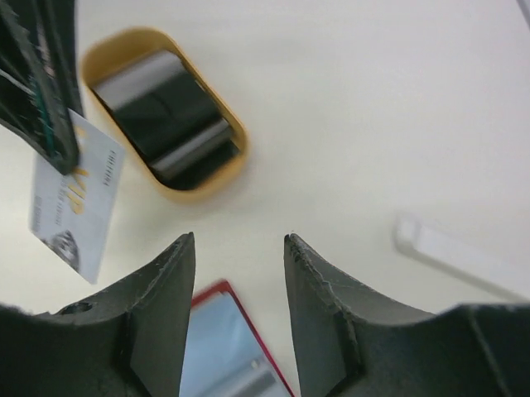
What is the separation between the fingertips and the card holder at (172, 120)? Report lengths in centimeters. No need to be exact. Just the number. 22
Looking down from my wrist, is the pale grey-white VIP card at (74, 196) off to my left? Yes.
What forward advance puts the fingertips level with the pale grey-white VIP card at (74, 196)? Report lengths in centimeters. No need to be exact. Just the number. 3
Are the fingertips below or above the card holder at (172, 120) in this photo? Below.
